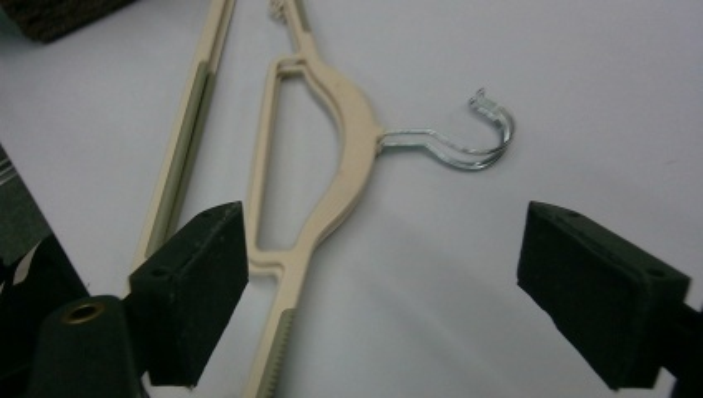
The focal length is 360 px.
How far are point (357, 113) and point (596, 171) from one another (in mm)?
144

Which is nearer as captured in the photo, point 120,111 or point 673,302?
point 673,302

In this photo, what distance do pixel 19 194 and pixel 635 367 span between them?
4.589 ft

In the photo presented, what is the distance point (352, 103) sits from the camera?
0.787ft

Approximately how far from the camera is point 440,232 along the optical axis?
0.192 m

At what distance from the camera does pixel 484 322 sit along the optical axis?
167 mm

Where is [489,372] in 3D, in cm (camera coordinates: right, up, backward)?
(6.1, -7.6, -15.6)

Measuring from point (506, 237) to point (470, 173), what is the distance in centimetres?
4.3

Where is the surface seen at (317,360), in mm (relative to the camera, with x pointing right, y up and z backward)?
(-15, -74, -165)

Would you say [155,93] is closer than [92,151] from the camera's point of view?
No

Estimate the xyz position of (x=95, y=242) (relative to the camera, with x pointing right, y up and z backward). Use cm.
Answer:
(-14.8, -2.6, -20.7)

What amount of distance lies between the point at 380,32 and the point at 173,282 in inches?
10.48

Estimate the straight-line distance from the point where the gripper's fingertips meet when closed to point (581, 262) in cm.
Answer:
5.4

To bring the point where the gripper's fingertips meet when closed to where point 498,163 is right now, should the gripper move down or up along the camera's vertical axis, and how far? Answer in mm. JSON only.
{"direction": "up", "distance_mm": 27}

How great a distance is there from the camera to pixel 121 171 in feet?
0.762

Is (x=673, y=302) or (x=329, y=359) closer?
(x=673, y=302)

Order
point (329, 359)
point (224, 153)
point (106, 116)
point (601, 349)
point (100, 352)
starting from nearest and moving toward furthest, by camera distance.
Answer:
point (100, 352)
point (601, 349)
point (329, 359)
point (224, 153)
point (106, 116)

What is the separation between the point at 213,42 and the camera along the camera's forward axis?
11.45 inches

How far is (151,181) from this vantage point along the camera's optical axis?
226mm

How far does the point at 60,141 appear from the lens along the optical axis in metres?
0.251

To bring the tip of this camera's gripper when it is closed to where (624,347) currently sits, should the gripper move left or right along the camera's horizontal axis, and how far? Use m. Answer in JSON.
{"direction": "right", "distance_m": 0.043}

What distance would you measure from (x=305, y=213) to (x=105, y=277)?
4.49 inches

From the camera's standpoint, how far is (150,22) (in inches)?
12.37

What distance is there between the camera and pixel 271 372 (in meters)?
0.161

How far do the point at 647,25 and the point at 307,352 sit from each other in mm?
318

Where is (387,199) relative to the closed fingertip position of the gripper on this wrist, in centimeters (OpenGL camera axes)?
(1.2, 0.6, -9.3)

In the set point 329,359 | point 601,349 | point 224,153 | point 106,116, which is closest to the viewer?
point 601,349
